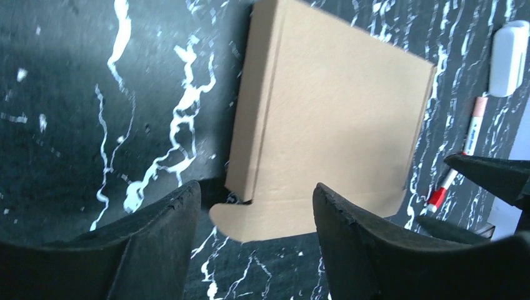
Distance from the fingertips to the plain brown thin-cardboard paper box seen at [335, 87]: 0.099 metres.
